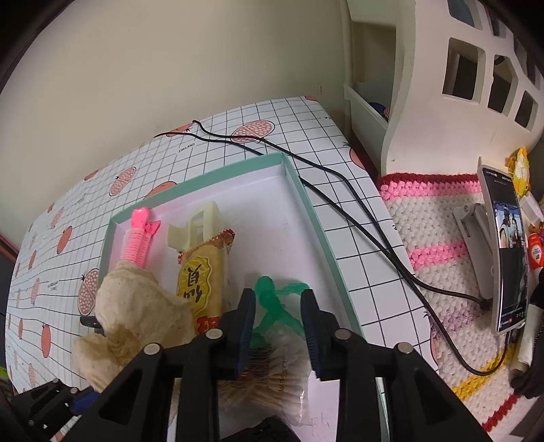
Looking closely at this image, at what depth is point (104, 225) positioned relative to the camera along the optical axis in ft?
0.82

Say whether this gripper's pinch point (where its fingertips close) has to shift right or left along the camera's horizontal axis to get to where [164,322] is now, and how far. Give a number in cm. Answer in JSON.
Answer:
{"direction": "left", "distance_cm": 6.1}

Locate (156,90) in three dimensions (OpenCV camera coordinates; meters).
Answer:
(-0.253, -0.318, 0.307)

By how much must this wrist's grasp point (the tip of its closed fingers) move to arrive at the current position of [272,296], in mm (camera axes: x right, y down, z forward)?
(-3, 1, 4)

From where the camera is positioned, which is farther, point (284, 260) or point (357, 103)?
point (357, 103)

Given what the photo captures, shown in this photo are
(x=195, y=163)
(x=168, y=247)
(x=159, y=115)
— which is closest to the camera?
(x=168, y=247)

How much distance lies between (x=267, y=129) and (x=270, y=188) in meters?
0.13

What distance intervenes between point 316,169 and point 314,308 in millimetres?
175

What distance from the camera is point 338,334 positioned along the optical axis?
0.253ft

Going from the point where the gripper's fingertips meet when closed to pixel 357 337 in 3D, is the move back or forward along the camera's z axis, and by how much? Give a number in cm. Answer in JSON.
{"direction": "back", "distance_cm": 5.5}

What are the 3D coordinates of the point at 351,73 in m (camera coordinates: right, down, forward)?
(0.158, -0.345, 0.312)

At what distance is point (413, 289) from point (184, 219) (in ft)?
0.77

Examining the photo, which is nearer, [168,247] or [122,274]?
[122,274]

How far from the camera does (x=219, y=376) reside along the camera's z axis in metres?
0.06

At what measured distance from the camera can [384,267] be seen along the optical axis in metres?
0.16

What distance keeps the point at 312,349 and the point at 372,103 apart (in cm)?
47.8

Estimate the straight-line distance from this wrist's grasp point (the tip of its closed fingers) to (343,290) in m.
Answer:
0.04

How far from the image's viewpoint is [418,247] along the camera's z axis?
16.8cm

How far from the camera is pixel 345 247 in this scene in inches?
6.88

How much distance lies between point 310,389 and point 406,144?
0.777ft

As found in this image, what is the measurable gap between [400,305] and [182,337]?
0.514 ft

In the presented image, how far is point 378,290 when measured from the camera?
5.94 inches

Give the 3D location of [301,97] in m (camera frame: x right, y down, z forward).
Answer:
(0.051, -0.280, 0.339)

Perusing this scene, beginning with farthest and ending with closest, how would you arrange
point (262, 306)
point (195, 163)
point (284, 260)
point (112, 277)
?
point (195, 163), point (284, 260), point (262, 306), point (112, 277)

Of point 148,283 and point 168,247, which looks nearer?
point 148,283

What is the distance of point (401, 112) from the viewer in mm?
134

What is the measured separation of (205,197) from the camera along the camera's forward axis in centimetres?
22.5
